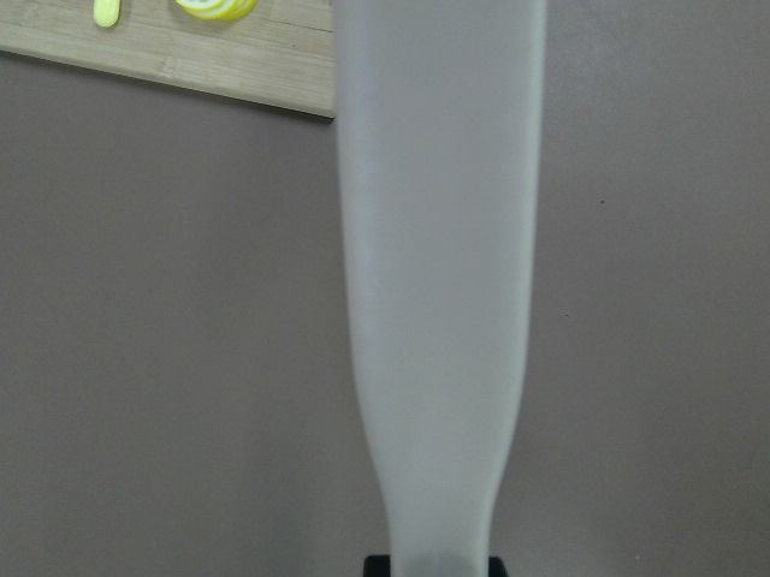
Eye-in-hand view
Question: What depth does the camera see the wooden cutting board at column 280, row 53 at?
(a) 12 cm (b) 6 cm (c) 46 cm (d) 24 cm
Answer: (c)

